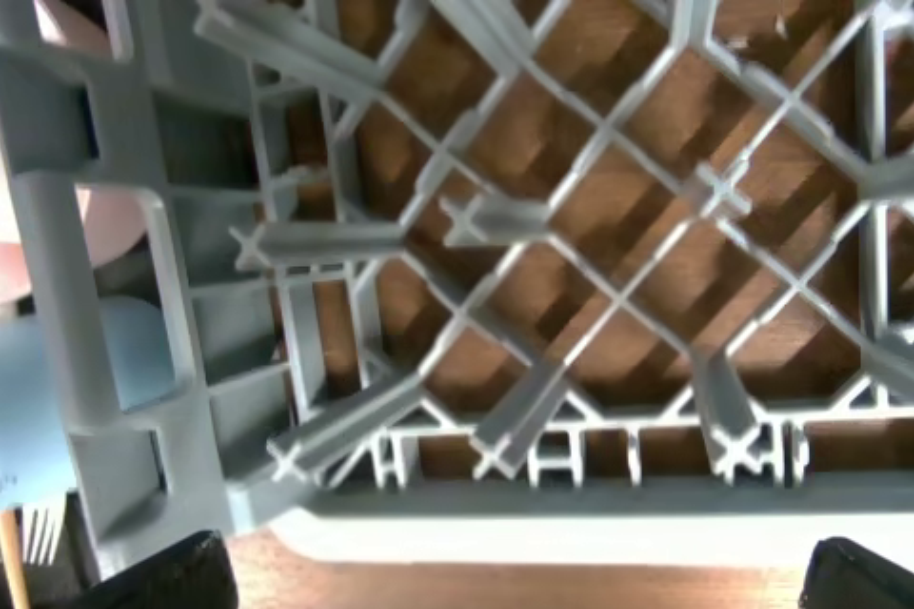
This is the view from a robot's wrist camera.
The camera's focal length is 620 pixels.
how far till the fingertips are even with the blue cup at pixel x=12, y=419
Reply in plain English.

For the fingertips to be even with the blue cup at pixel x=12, y=419, the arm must advance 9.2 cm.

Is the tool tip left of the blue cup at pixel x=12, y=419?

nope

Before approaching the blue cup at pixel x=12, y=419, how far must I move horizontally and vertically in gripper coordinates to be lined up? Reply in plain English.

To center the blue cup at pixel x=12, y=419 on the tool axis, the gripper moves 16.0 cm left and 3.1 cm down.

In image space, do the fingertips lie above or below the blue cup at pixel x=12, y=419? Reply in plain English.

In the picture, the fingertips are below the blue cup at pixel x=12, y=419.

